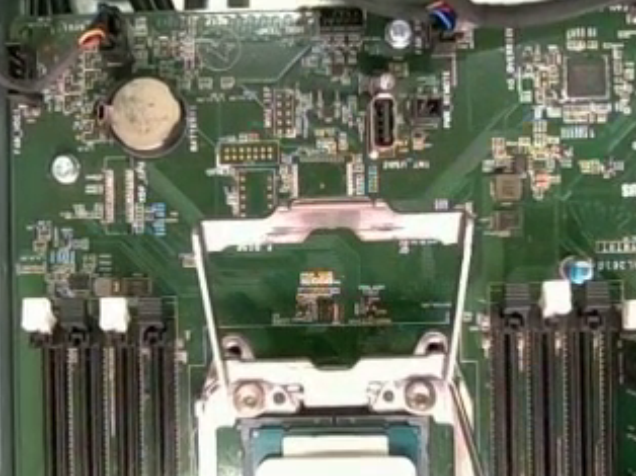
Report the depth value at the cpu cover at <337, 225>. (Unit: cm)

22.3

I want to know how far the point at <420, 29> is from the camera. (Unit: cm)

22.5

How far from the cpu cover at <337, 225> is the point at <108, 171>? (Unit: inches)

2.6

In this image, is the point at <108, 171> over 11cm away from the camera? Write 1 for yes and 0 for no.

1

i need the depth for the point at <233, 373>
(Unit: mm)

218

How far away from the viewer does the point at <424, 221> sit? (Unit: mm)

222

